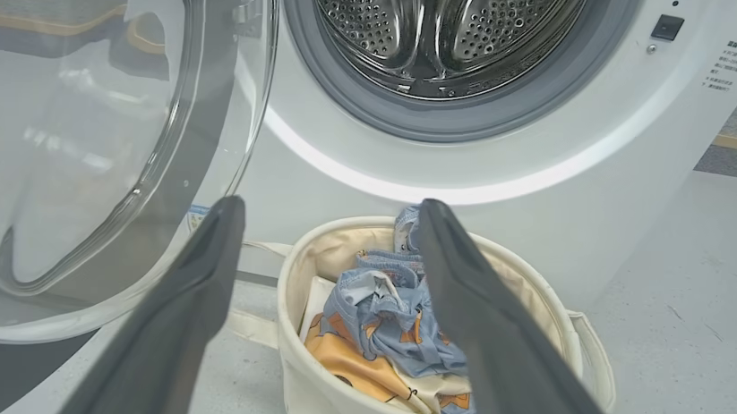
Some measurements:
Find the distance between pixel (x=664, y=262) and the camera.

88.5 cm

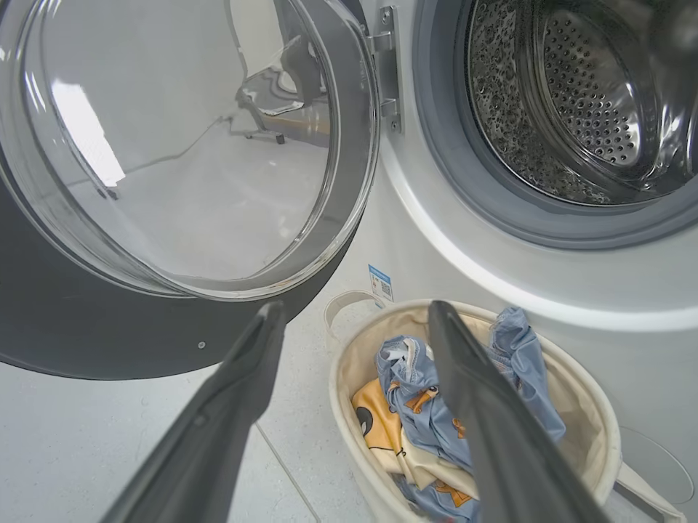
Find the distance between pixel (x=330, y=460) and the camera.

54.9 cm

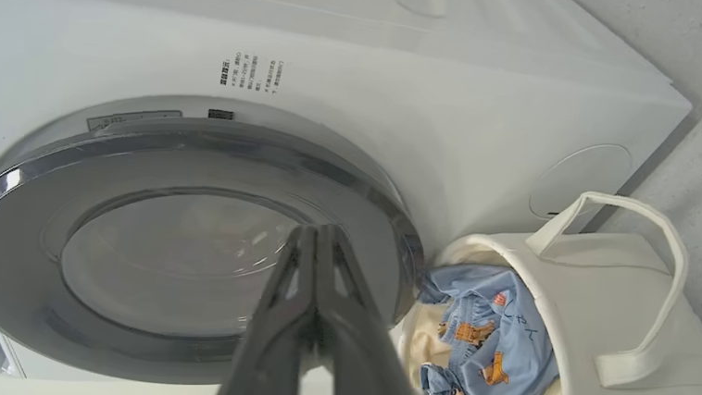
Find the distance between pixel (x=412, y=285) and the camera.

51.4 cm

